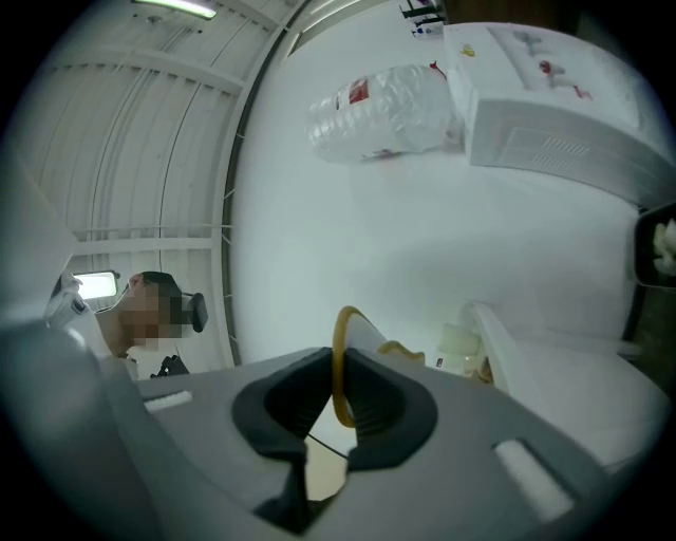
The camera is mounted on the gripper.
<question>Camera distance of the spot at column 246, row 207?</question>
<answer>113.2 cm</answer>
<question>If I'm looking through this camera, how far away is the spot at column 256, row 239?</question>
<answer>104.6 cm</answer>
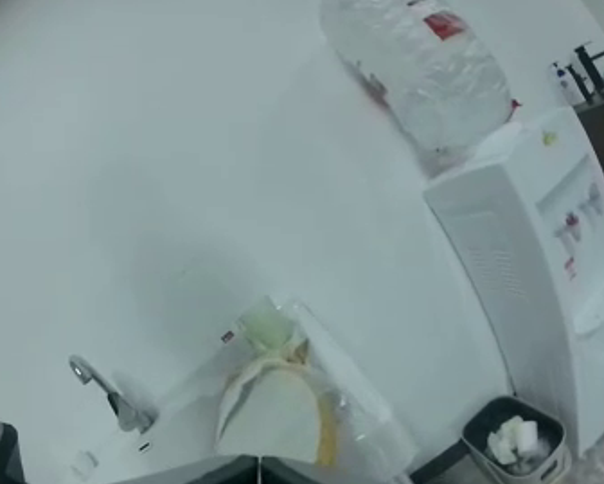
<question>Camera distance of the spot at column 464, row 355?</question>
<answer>67.0 cm</answer>
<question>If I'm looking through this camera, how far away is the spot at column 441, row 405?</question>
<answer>65.5 cm</answer>
